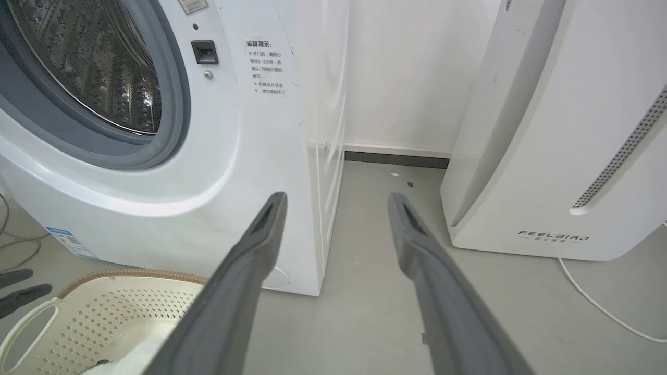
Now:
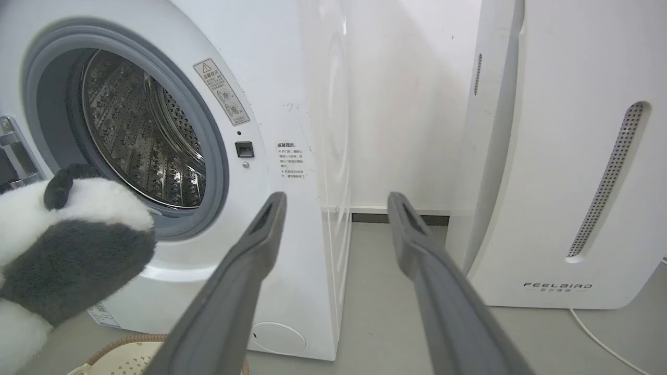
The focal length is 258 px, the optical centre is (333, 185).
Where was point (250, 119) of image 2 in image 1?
[209, 4]
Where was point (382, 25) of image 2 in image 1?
out of view
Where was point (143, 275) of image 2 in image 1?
[112, 209]
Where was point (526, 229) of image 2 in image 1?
[536, 177]
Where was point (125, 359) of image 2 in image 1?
[100, 292]
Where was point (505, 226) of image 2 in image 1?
[514, 172]
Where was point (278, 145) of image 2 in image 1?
[248, 43]
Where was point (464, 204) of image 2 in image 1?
[469, 147]
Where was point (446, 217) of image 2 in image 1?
[445, 160]
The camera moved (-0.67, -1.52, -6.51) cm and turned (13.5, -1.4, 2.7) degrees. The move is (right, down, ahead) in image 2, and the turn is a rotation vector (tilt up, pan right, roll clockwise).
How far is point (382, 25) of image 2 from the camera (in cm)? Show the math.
Match in image 1: out of view, so can't triangulate
Depth by eye ≈ 68.1 cm
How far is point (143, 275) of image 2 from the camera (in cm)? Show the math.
Match in image 1: (112, 209)
Lens distortion: too large to triangulate
Depth by eye ≈ 47.6 cm
